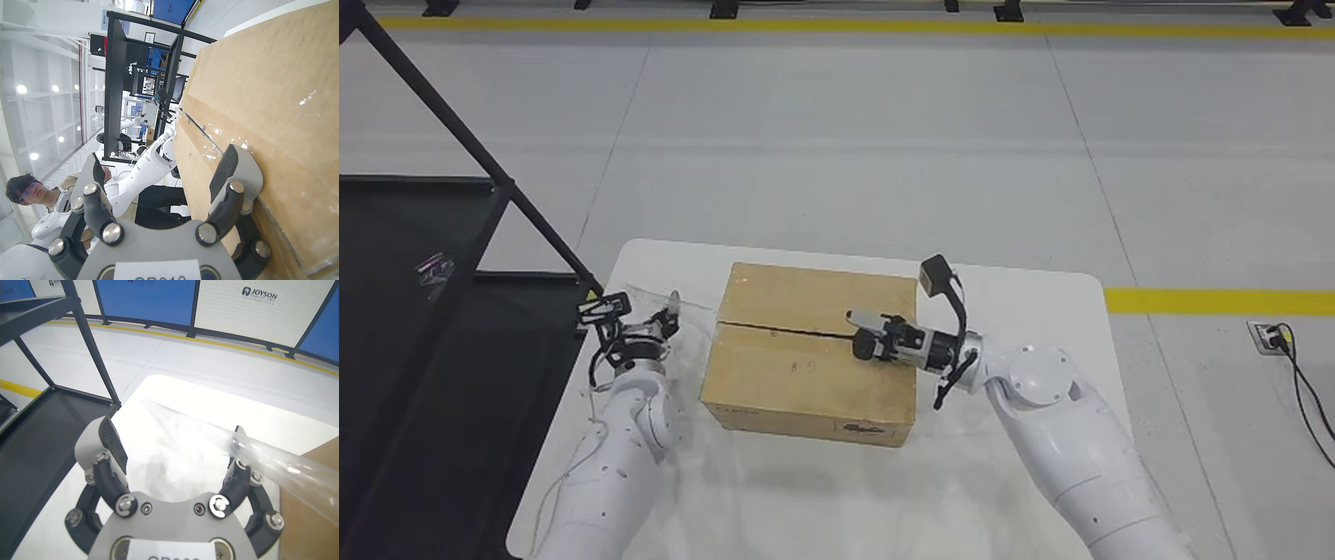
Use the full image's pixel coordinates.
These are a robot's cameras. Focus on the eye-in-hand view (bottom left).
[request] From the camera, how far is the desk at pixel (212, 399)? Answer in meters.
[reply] about 0.279 m
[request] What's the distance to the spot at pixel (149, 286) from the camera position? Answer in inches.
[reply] about 59.5 in
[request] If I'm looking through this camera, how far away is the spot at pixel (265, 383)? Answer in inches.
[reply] about 51.2 in
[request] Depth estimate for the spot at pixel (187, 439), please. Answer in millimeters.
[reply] about 224 mm
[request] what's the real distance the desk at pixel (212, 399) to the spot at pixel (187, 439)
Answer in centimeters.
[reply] about 11.4 cm
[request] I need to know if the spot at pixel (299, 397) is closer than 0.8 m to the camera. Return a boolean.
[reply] false
